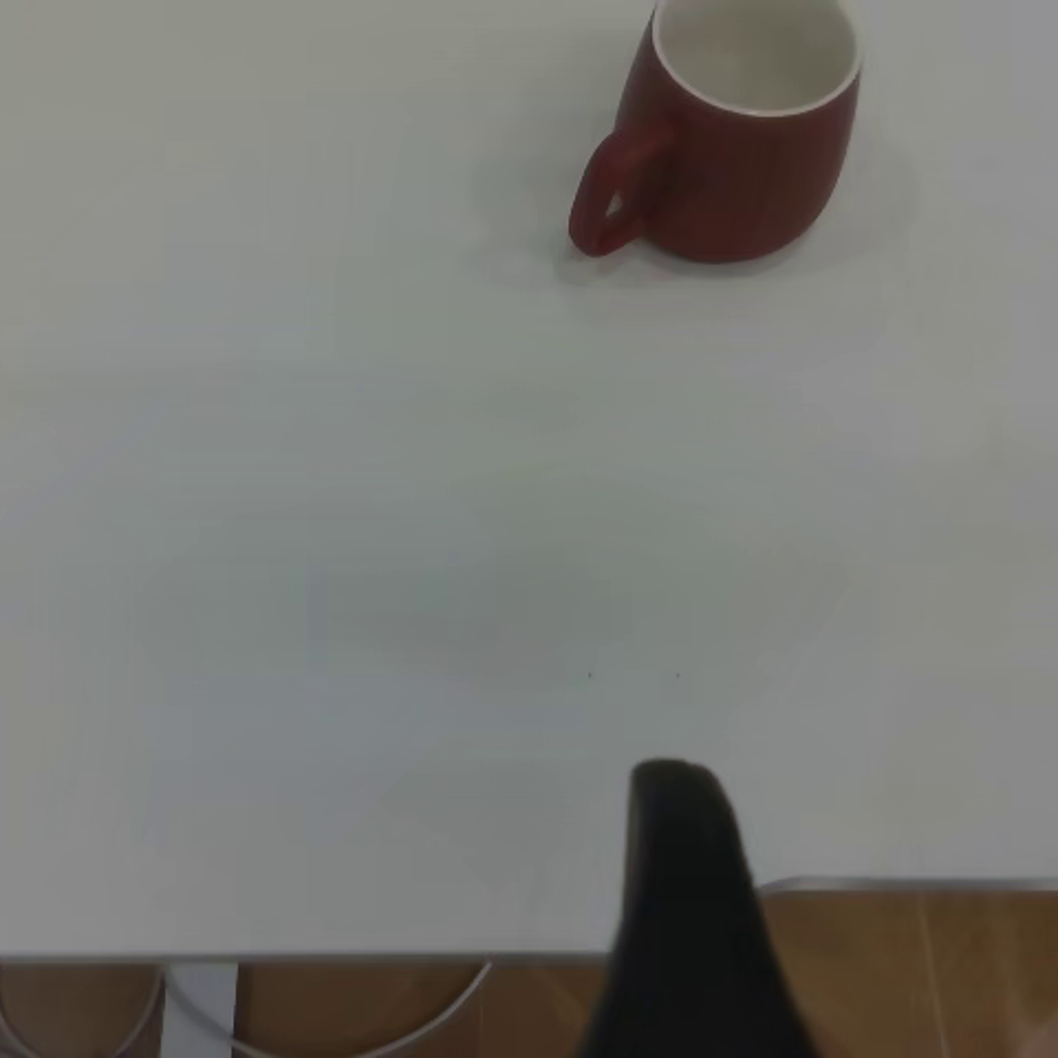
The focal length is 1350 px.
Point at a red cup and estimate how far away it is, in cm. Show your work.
Position in the image: (719, 159)
Edges: (615, 122), (848, 135)
Apparent size = √((848 − 615)² + (135 − 122)²) = 233 px
True size ≈ 8.8 cm
Distance from the camera = focal length × true size ÷ apparent size = 1350 × 8.8 ÷ 233 = 51.0 cm
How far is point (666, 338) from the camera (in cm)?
54.9
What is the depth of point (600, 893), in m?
0.101
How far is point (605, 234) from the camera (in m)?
0.537
